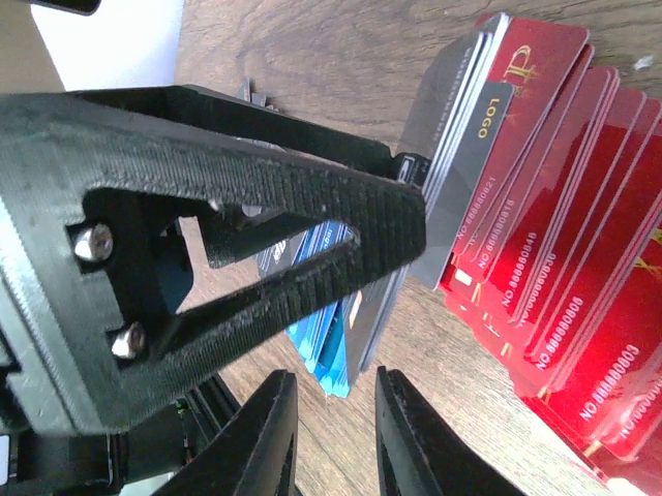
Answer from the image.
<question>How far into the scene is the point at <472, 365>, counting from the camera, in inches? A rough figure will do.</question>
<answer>About 6 in from the camera.</answer>
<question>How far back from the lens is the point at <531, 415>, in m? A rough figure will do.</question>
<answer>The point at <531, 415> sits about 0.15 m away.</answer>
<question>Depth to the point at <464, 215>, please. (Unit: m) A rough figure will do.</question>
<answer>Approximately 0.16 m.</answer>
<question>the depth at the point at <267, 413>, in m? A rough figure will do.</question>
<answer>Approximately 0.07 m.</answer>
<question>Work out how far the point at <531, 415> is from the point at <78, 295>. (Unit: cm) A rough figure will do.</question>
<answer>It comes to 15 cm.</answer>
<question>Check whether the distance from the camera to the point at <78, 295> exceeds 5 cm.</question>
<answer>Yes.</answer>
